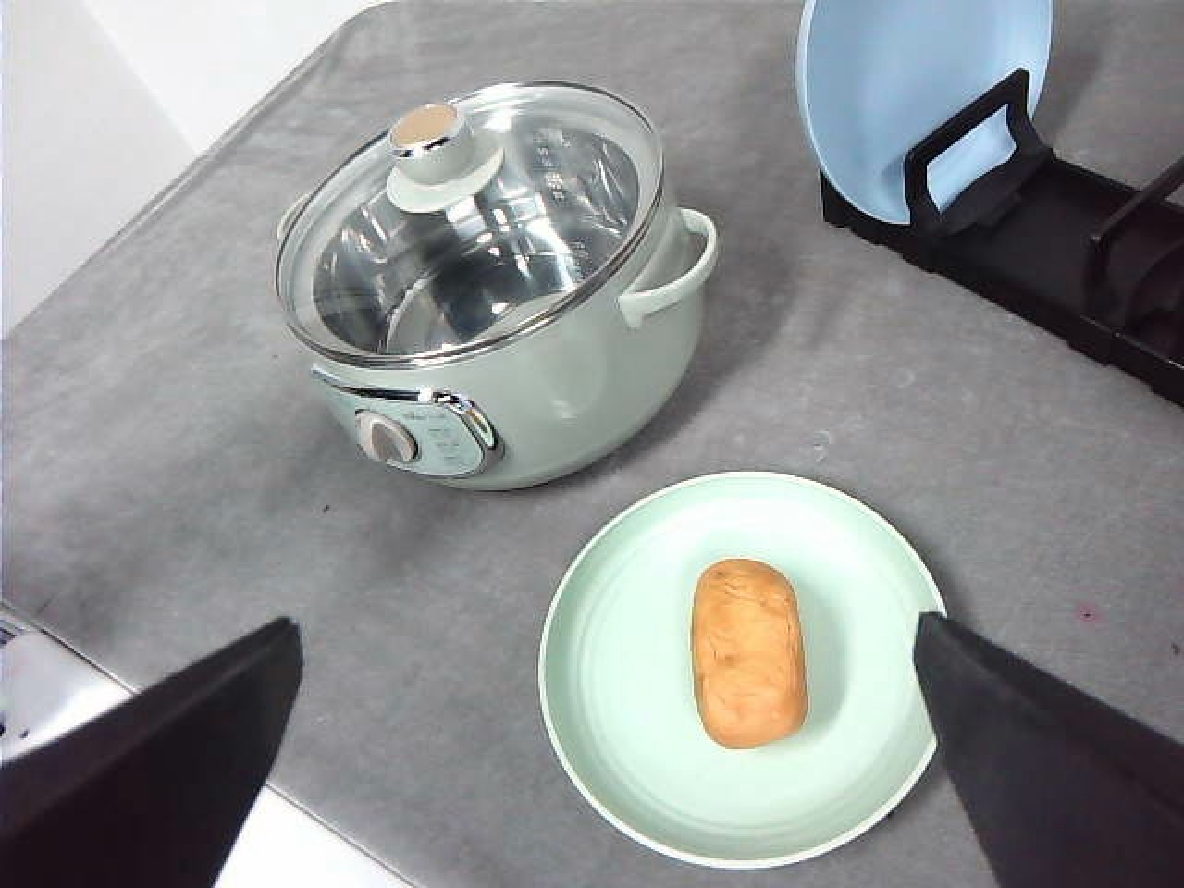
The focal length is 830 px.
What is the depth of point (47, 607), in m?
0.583
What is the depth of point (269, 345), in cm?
69.4
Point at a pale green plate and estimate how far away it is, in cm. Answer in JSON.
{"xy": [620, 687], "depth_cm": 42.9}
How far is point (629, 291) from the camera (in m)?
0.441
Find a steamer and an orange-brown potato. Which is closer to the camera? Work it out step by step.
Steamer: at (491, 278), depth ≈ 59.6 cm
Orange-brown potato: at (750, 652), depth ≈ 37.5 cm
Depths: 37.5 < 59.6
Answer: orange-brown potato
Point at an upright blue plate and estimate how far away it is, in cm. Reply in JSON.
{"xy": [916, 95], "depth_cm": 54.2}
